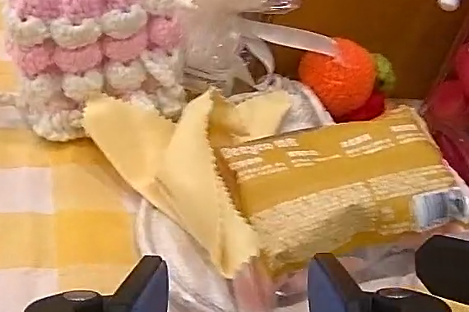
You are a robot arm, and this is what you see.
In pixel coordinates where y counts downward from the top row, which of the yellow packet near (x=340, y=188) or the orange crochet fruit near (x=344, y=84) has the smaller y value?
The orange crochet fruit
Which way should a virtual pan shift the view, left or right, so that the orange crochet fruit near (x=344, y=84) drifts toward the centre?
Right
